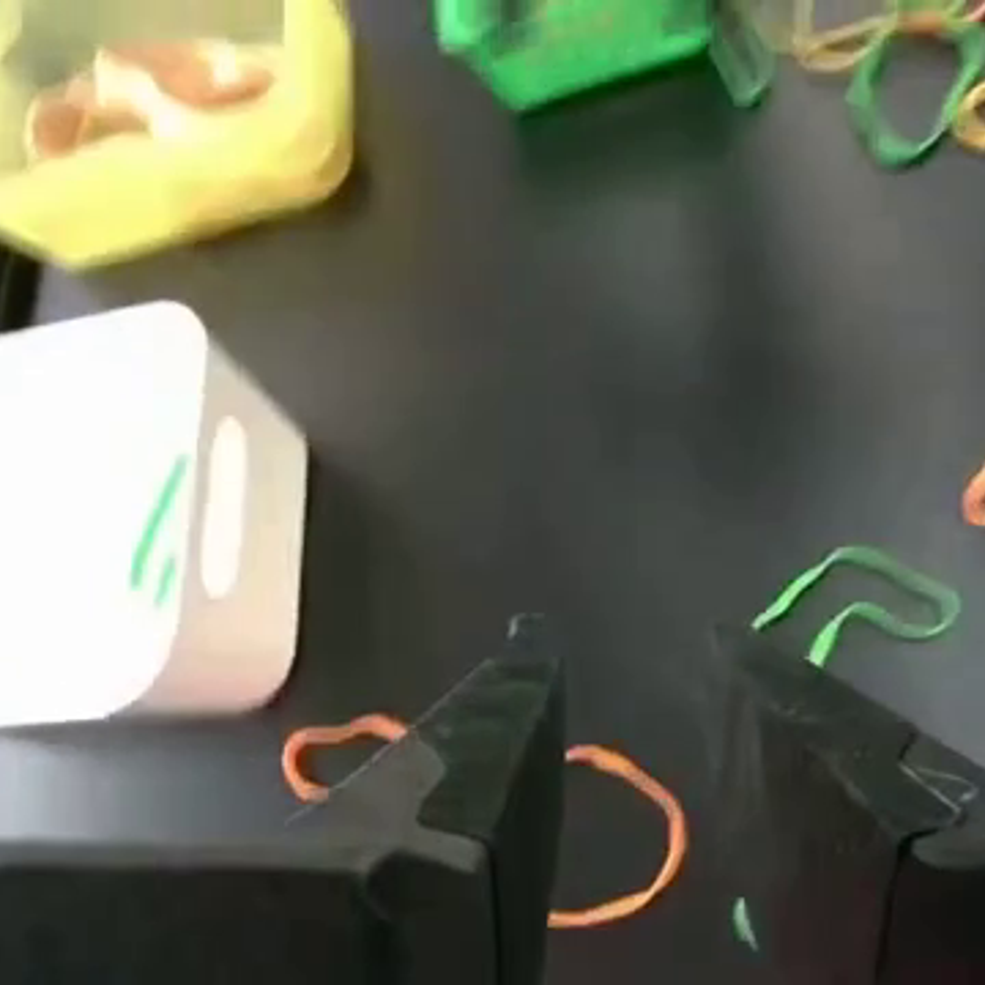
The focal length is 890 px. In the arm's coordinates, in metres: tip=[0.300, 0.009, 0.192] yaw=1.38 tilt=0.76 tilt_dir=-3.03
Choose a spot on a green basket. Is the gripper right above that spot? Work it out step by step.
Green basket: pixel (581, 42)
Spot straight below the gripper: (756, 771)
Offset right in the image ≈ -0.043 m
Offset up in the image ≈ 0.286 m
Image right, in the arm's axes = (cos(yaw), sin(yaw)) = (cos(1.38), sin(1.38)) = (0.190, 0.982)
Image up, in the arm's axes = (-sin(yaw), cos(yaw)) = (-0.982, 0.190)
Move = offset right * image right + offset up * image up = -0.043 * (0.190, 0.982) + 0.286 * (-0.982, 0.190) = (-0.289, 0.012) m
Target = tip + move = (0.300, 0.009) + (-0.289, 0.012) = (0.011, 0.021) m
Distance to move = sqrt((-0.289)^2 + 0.012^2) = 0.289 m
Lined up (within 0.02 m)? 0.289 >= 0.02, so no
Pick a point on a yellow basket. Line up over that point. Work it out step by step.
Yellow basket: pixel (119, 201)
Spot straight below the gripper: (756, 771)
Offset right in the image ≈ -0.261 m
Offset up in the image ≈ 0.253 m
Image right, in the arm's axes = (cos(yaw), sin(yaw)) = (cos(1.38), sin(1.38)) = (0.190, 0.982)
Image up, in the arm's axes = (-sin(yaw), cos(yaw)) = (-0.982, 0.190)
Move = offset right * image right + offset up * image up = -0.261 * (0.190, 0.982) + 0.253 * (-0.982, 0.190) = (-0.298, -0.208) m
Target = tip + move = (0.300, 0.009) + (-0.298, -0.208) = (0.002, -0.199) m
Distance to move = sqrt((-0.298)^2 + (-0.208)^2) = 0.363 m
Lined up to begin with (within 0.02 m)? 0.363 >= 0.02, so no
